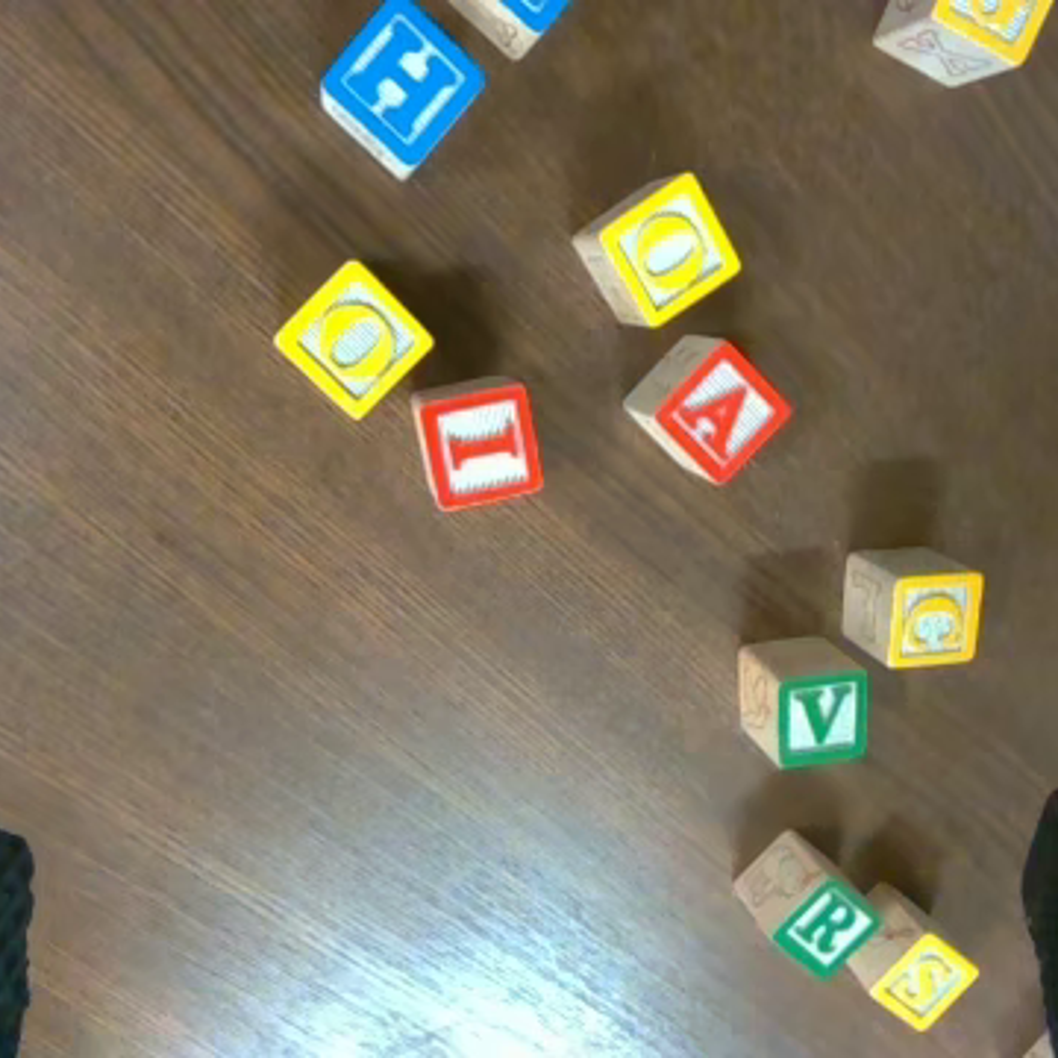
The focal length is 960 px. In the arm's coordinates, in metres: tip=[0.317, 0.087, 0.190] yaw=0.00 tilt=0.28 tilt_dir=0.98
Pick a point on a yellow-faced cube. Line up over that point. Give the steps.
Yellow-faced cube: at (351, 339)
Spot straight below the gripper: (389, 494)
Error right in the image: about -0.011 m
Error up in the image: about 0.047 m
Image right, in the arm's axes = (cos(yaw), sin(yaw)) = (cos(0.00), sin(0.00)) = (1.000, 0.000)
Image up, in the arm's axes = (-sin(yaw), cos(yaw)) = (0.000, 1.000)
Move = error right * image right + error up * image up = -0.011 * (1.000, 0.000) + 0.047 * (0.000, 1.000) = (-0.011, 0.047) m
Goal = tip + move = (0.317, 0.087) + (-0.011, 0.047) = (0.306, 0.134) m
Length of the move = sqrt((-0.011)^2 + 0.047^2) = 0.048 m
Lined up before moving (within 0.02 m)? 0.048 >= 0.02, so no
